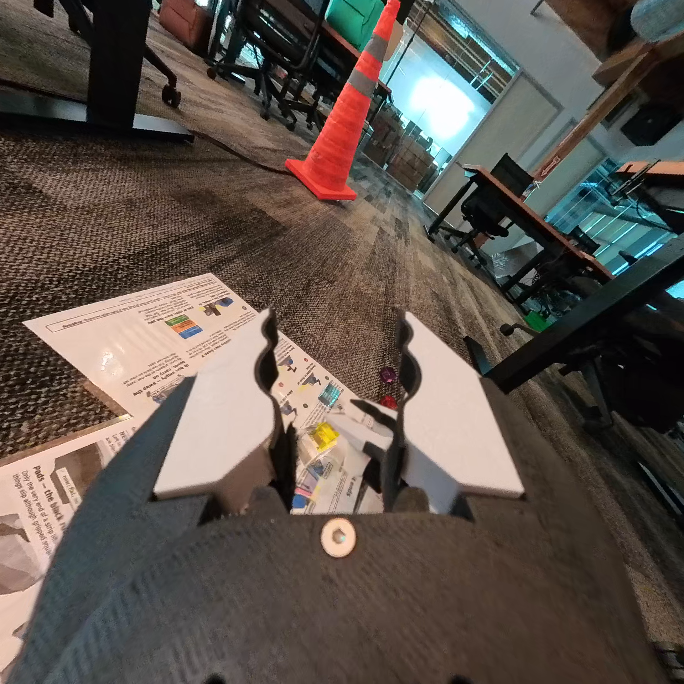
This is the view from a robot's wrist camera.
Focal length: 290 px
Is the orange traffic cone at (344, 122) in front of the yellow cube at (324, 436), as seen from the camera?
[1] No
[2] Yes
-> 1
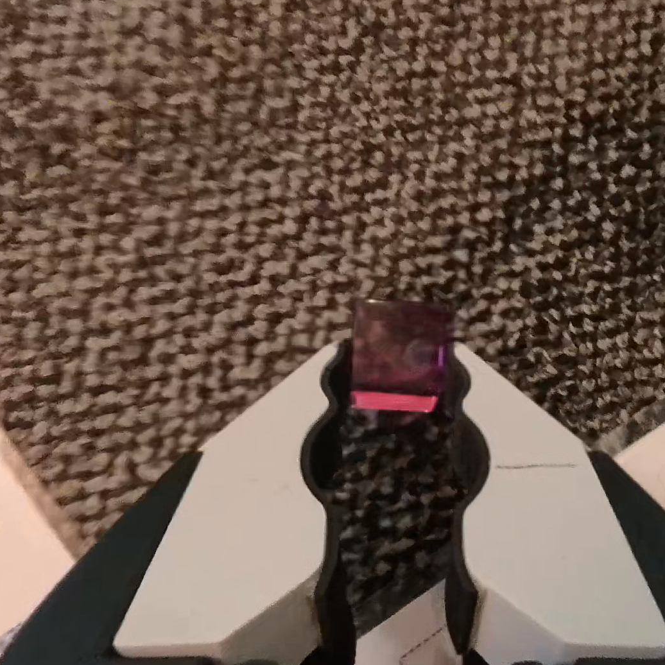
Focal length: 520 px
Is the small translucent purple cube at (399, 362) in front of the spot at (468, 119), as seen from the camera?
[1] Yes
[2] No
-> 1
